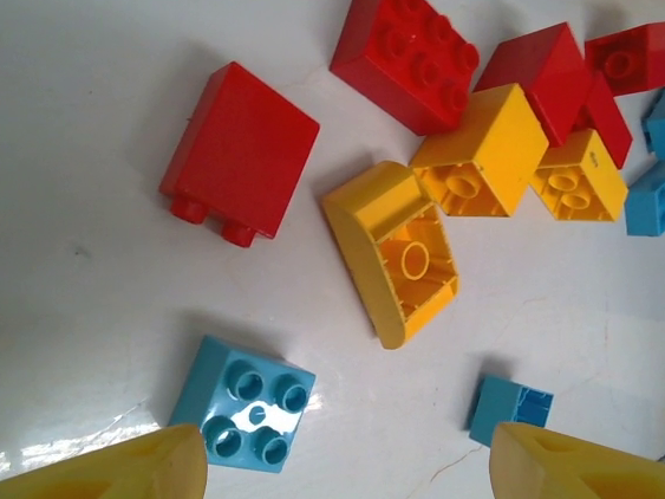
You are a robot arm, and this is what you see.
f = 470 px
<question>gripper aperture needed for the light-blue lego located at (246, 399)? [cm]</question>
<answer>about 3.6 centimeters</answer>
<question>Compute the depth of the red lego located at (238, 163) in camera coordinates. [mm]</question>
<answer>about 125 millimeters</answer>
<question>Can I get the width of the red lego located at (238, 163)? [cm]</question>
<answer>about 3.3 centimeters</answer>
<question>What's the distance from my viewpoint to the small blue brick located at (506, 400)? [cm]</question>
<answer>about 21.2 centimeters</answer>
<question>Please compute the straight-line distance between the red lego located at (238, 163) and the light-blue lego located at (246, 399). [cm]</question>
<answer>about 6.4 centimeters</answer>
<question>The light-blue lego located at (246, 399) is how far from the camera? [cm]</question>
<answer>about 12.7 centimeters</answer>
